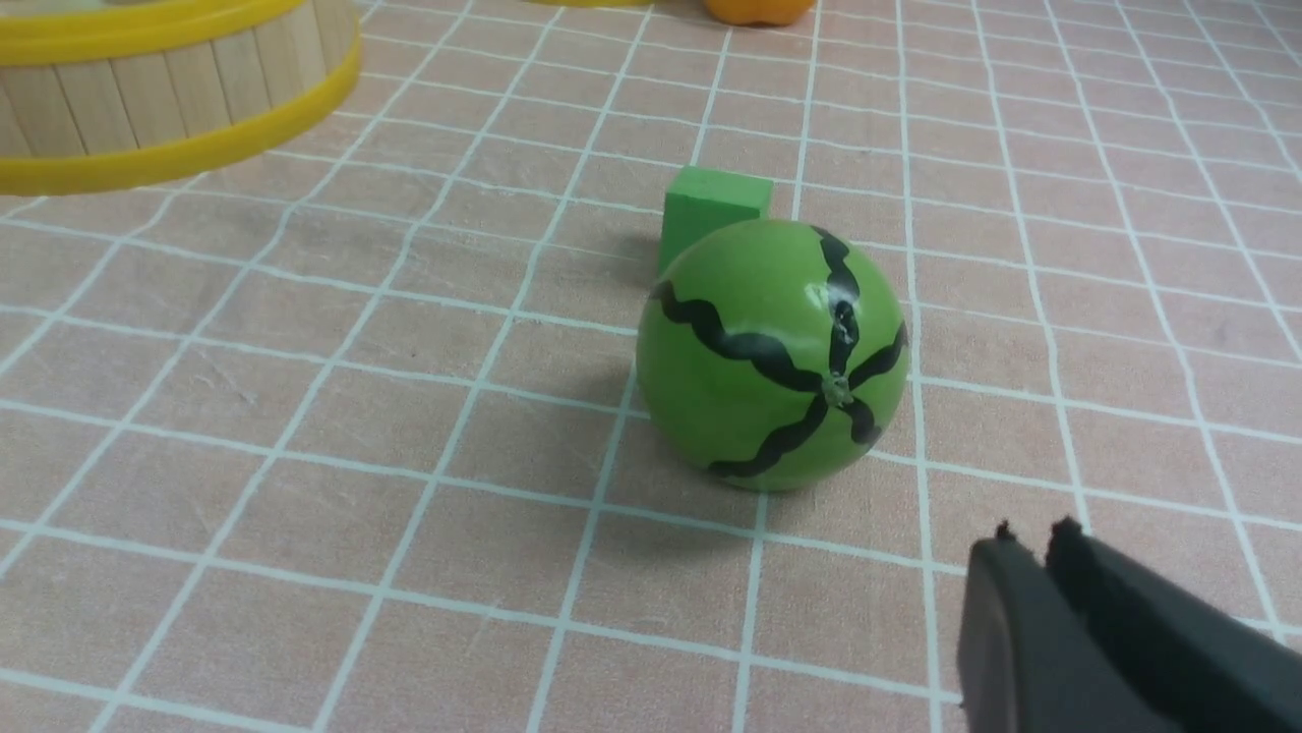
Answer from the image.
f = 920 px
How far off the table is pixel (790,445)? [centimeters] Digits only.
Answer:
4.3
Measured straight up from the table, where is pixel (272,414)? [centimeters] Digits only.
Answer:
0.0
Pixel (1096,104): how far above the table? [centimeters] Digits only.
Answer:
0.0
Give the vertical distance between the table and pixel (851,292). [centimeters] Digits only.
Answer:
7.3
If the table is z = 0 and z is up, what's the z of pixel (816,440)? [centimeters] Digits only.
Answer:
4.5
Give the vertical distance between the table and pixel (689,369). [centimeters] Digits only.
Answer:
5.2
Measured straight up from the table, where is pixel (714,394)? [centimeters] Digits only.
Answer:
5.0
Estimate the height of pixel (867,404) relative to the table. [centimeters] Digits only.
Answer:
5.3
